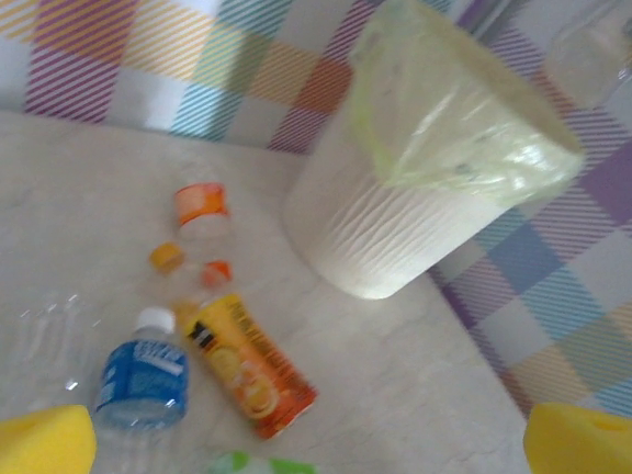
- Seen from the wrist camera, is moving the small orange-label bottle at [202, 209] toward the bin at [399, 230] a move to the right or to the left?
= right
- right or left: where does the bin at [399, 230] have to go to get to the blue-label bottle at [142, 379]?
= left
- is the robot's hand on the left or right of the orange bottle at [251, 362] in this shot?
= right
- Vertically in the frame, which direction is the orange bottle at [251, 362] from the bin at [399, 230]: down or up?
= down
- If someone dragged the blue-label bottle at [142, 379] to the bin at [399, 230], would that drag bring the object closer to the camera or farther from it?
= farther
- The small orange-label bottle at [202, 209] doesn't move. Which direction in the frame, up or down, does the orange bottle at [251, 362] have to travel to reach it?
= up
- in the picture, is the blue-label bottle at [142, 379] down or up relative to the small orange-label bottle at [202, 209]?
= down
